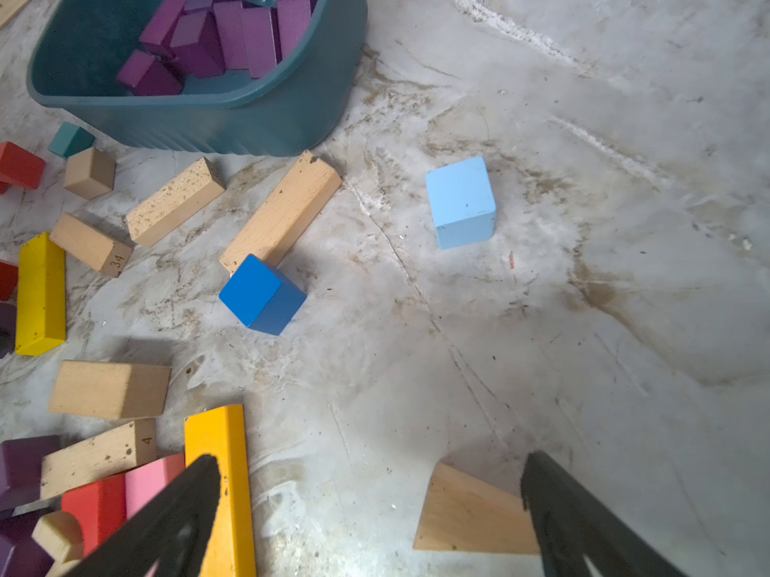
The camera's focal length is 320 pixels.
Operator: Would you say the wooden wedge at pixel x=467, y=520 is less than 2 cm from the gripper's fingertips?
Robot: No
